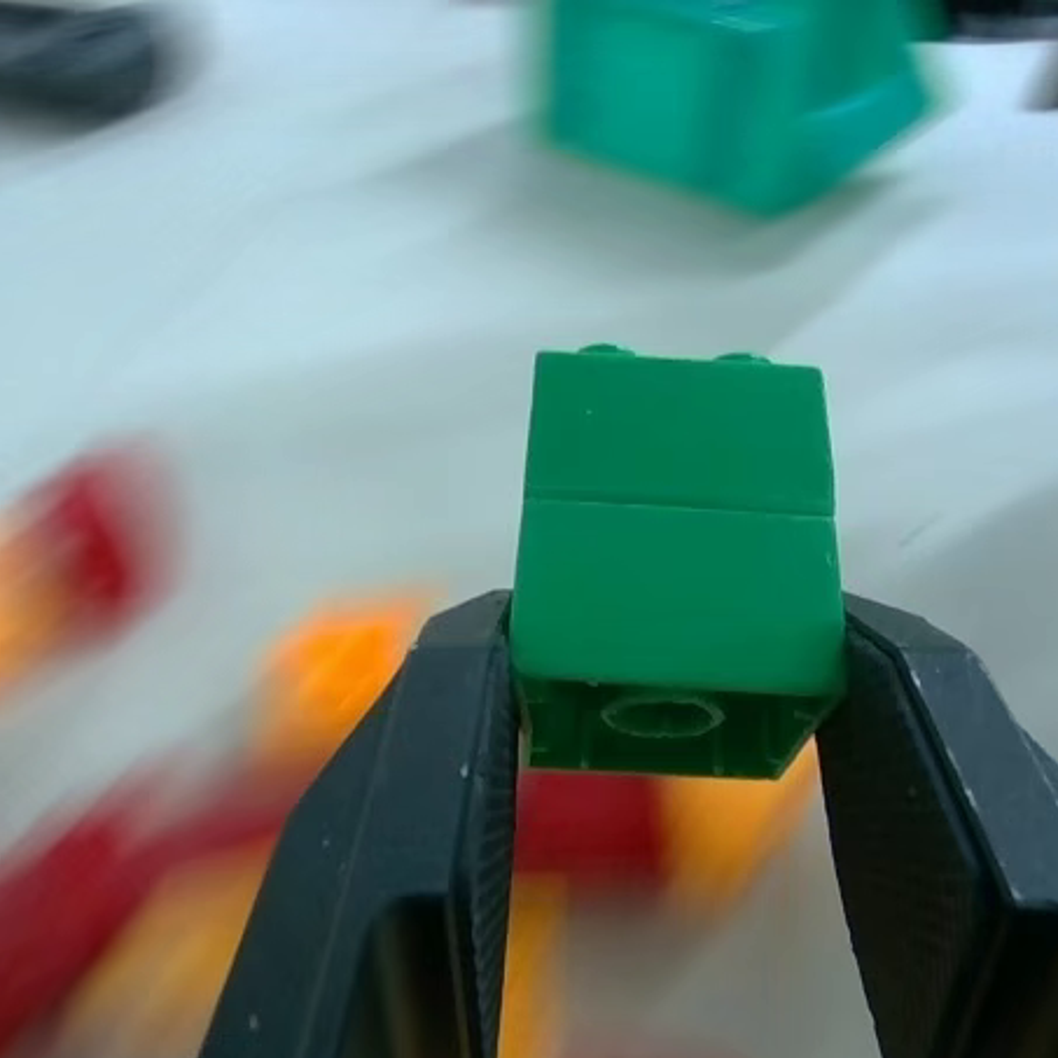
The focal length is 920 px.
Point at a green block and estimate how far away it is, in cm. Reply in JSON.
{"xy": [673, 559], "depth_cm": 9.4}
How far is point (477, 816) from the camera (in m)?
0.066
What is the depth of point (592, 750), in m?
0.105
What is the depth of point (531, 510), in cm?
9.7
